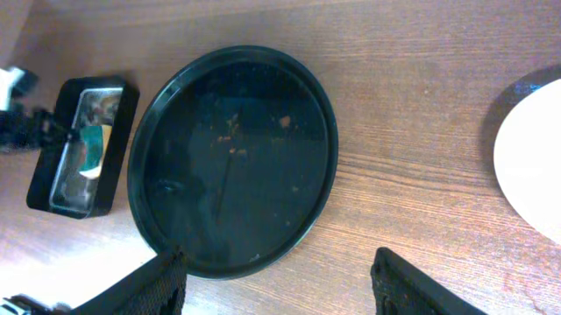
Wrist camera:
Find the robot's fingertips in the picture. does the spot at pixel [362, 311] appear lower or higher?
lower
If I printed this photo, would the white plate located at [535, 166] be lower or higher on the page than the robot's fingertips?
higher
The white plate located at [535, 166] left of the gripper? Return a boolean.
false
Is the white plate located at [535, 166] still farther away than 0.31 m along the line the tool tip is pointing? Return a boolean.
false
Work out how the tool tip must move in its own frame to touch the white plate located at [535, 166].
right by 0.276 m, down by 0.065 m, forward by 0.202 m
